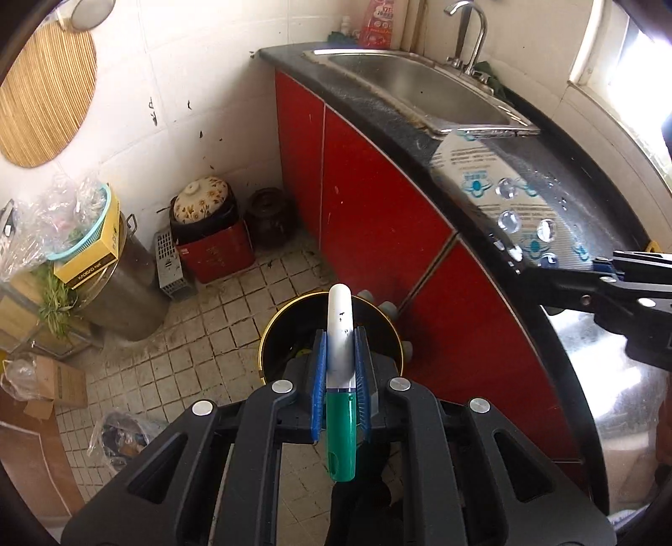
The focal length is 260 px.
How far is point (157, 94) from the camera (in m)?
0.505
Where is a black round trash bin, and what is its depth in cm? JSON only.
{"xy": [277, 336], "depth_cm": 46.7}
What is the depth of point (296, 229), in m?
1.129
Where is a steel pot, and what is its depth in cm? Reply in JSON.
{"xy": [126, 290], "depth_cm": 66.1}
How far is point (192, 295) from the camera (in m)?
0.952
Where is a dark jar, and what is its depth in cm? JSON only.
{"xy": [269, 214], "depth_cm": 93.2}
